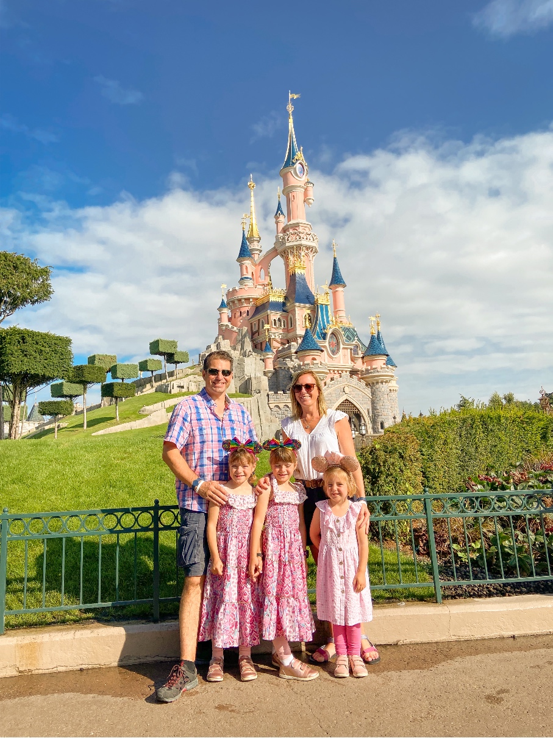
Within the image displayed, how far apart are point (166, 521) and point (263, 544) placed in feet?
14.1

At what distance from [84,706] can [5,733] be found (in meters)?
0.48

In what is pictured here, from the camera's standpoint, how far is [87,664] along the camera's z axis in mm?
3973

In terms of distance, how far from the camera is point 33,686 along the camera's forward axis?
3654 millimetres

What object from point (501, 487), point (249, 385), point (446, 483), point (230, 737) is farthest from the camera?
point (249, 385)

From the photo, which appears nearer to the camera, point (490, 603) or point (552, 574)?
point (490, 603)

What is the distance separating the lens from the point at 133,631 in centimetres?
406

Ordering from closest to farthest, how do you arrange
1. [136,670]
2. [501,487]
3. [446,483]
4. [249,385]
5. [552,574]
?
1. [136,670]
2. [552,574]
3. [501,487]
4. [446,483]
5. [249,385]

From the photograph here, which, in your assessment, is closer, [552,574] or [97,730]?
[97,730]

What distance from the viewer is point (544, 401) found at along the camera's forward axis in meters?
18.6

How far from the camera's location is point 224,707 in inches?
127

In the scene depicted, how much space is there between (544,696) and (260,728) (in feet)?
6.31

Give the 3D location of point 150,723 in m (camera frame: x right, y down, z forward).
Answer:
(-0.80, 2.26, 3.06)

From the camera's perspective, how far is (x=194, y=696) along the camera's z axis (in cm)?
339

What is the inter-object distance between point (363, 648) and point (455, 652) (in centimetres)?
85

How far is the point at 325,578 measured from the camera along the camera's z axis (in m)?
3.83

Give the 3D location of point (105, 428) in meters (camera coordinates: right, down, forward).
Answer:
(-10.35, 3.59, 28.95)

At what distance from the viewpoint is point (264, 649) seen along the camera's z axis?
4.16m

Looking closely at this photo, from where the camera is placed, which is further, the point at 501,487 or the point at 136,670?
the point at 501,487

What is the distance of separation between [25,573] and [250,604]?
6.93 ft

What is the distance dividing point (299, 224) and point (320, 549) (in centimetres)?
4813

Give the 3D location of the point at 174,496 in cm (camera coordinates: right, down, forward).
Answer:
(-192, 239, 903)

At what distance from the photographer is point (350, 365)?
143ft
